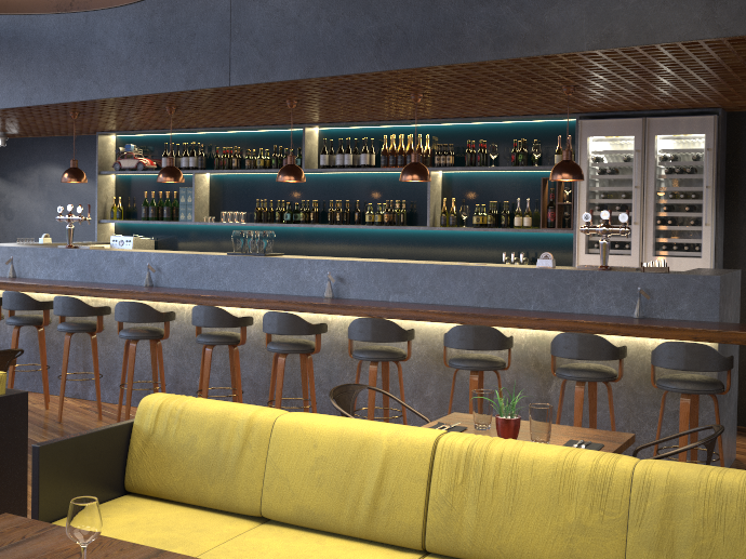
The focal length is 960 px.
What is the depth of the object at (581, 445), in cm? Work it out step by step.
Endpoints: (565, 442), (603, 447)
Actual size ≈ 16.3 cm
Size in the image = sqrt((603 - 565)^2 + (447 - 442)^2) = 38 px
Depth = focal length * actual size / size in the image = 960 * 16.3 / 38 = 411.8 cm
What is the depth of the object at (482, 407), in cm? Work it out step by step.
Endpoints: (483, 389), (481, 431)
Actual size ≈ 19.7 cm
Size in the image = sqrt((483 - 481)^2 + (431 - 389)^2) = 42 px
Depth = focal length * actual size / size in the image = 960 * 19.7 / 42 = 450.3 cm
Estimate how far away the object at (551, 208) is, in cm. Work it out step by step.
Endpoints: (551, 186), (551, 228)
Actual size ≈ 38.5 cm
Size in the image = 228 - 186 = 42 px
Depth = focal length * actual size / size in the image = 960 * 38.5 / 42 = 880.0 cm
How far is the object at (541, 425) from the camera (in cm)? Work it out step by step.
Endpoints: (540, 403), (540, 442)
Actual size ≈ 17.1 cm
Size in the image = 442 - 403 = 39 px
Depth = focal length * actual size / size in the image = 960 * 17.1 / 39 = 420.9 cm
